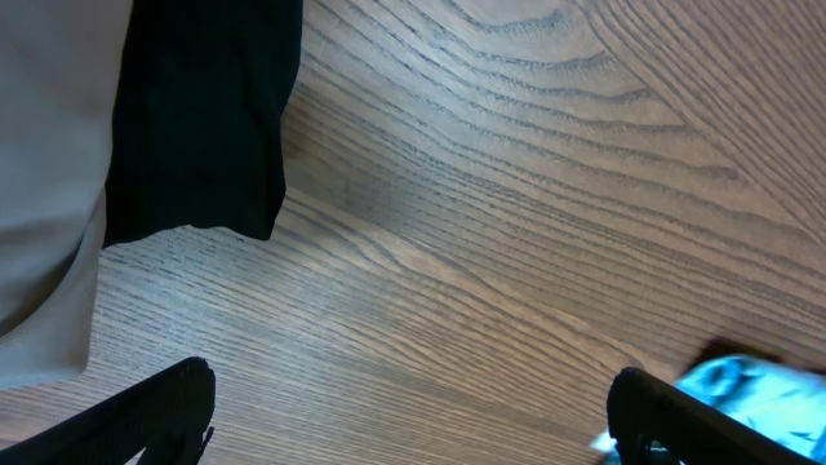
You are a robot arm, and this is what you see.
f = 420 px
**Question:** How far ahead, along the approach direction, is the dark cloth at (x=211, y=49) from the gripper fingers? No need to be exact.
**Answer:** 4 cm

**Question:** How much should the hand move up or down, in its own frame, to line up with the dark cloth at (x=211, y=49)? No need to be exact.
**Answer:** Up: 7 cm

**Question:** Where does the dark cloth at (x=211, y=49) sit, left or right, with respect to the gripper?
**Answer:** Left

